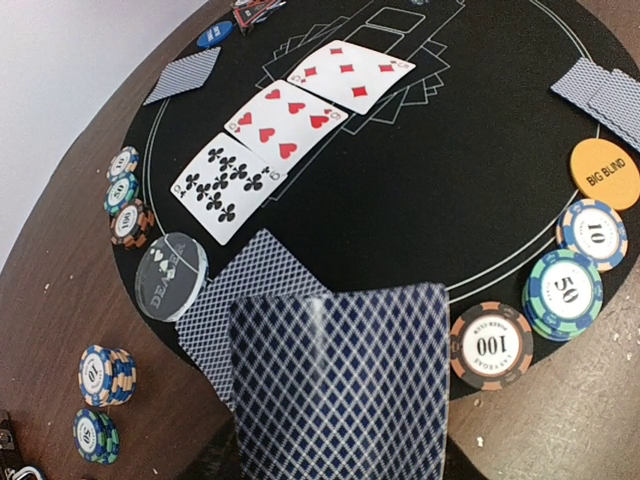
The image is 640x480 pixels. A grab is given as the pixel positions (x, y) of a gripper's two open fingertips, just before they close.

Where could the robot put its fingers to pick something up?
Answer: [[120, 261], [155, 194]]

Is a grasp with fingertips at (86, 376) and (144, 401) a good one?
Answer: Yes

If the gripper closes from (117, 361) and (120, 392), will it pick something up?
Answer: No

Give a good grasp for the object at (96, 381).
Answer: [[113, 421], [115, 333]]

